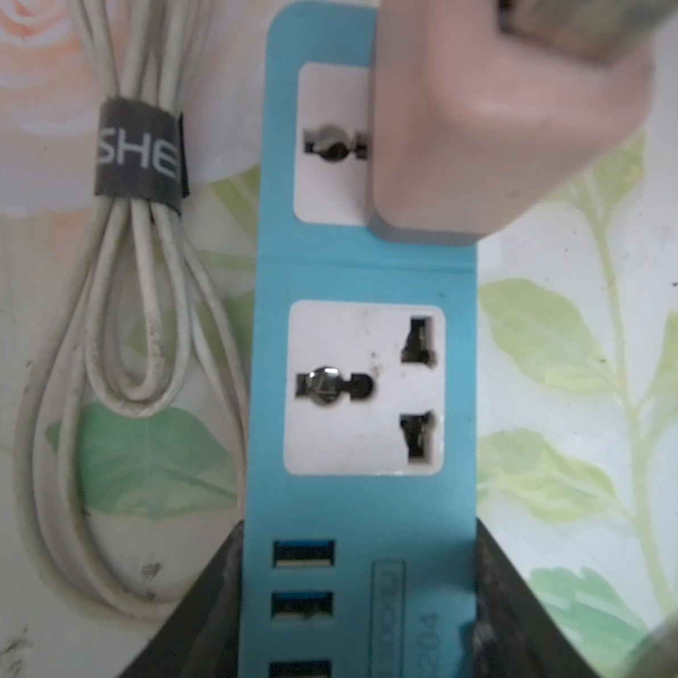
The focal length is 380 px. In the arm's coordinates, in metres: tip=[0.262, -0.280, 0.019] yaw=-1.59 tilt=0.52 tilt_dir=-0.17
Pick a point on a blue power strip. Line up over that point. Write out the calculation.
Blue power strip: pixel (359, 547)
Going straight down, the gripper lands at: (361, 543)
Offset right in the image ≈ -0.002 m
Offset up in the image ≈ 0.008 m
Image right, in the arm's axes = (cos(yaw), sin(yaw)) = (cos(-1.59), sin(-1.59)) = (-0.019, -1.000)
Image up, in the arm's axes = (-sin(yaw), cos(yaw)) = (1.000, -0.019)
Move = offset right × image right + offset up × image up = -0.002 × (-0.019, -1.000) + 0.008 × (1.000, -0.019) = (0.008, 0.002) m
Goal = tip + move = (0.262, -0.280) + (0.008, 0.002) = (0.270, -0.278) m
Distance to move = √(0.008² + 0.002²) = 0.008 m
Already lined up (within 0.02 m)? 0.008 < 0.02, so yes
